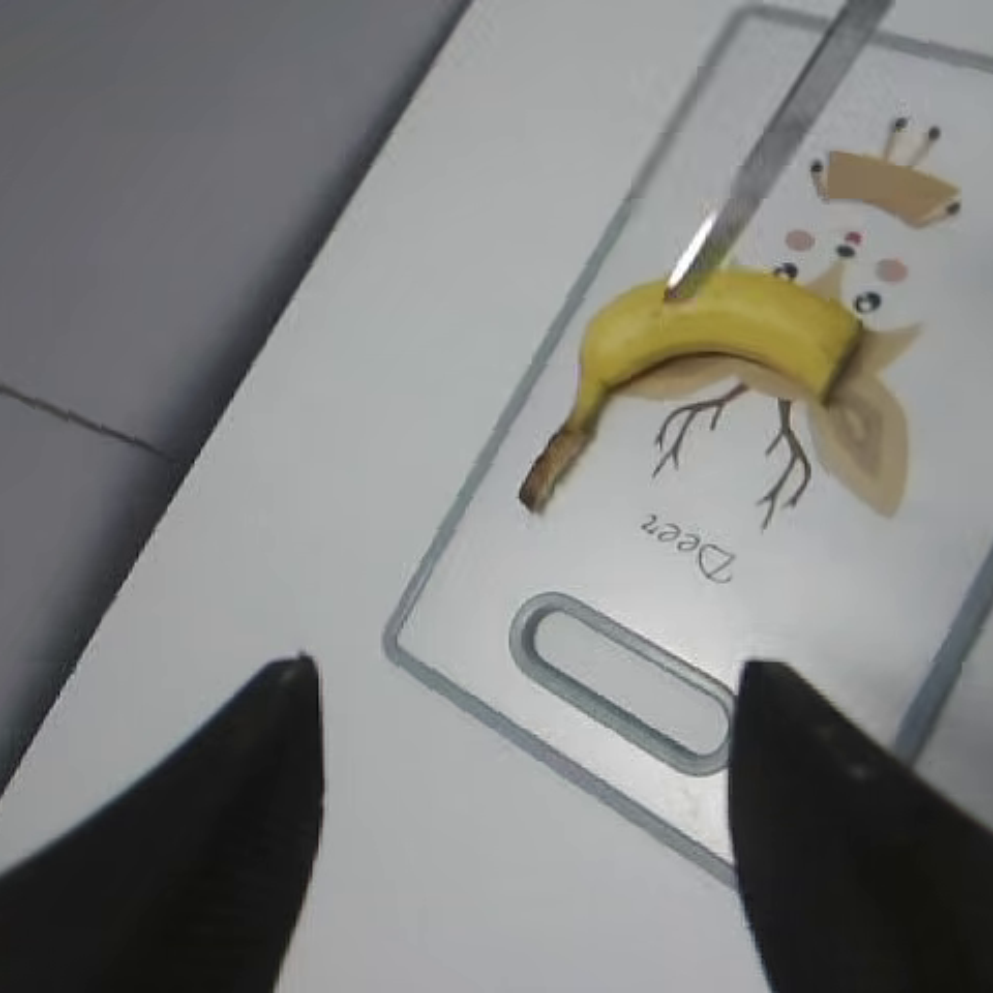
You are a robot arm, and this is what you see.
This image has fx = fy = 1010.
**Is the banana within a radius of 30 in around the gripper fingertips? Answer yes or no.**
Yes.

